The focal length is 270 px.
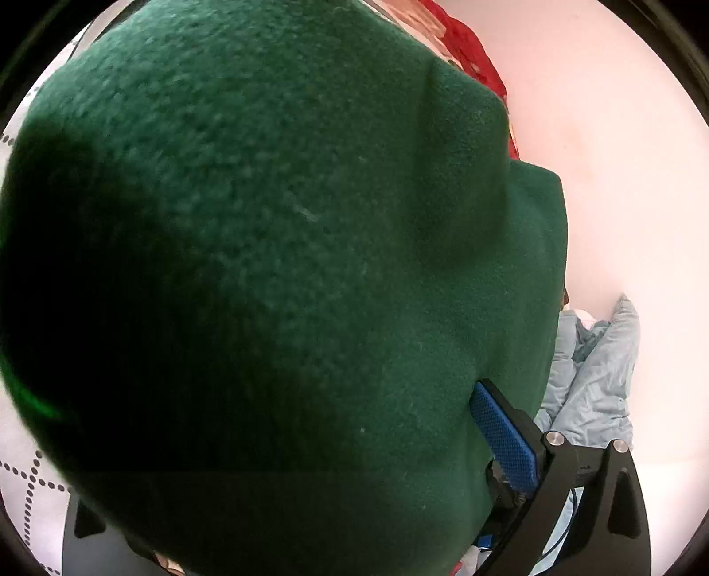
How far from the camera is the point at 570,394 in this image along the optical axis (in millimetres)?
571

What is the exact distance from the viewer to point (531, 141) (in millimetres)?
716

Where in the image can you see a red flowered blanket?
(465, 44)

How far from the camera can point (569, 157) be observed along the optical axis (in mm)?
643

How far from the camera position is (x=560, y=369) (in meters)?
0.543

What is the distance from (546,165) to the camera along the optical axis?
0.720 m

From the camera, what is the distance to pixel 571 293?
839mm

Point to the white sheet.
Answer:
(27, 488)

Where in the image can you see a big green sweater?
(288, 244)

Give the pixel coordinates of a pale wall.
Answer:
[598,155]

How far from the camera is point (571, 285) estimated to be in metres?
0.828

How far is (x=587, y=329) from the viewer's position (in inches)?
23.75

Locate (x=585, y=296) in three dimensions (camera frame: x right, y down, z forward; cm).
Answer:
(90.9, -1.4, 79.4)

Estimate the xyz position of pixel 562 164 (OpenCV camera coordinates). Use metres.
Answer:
(0.736, -0.485, 0.673)
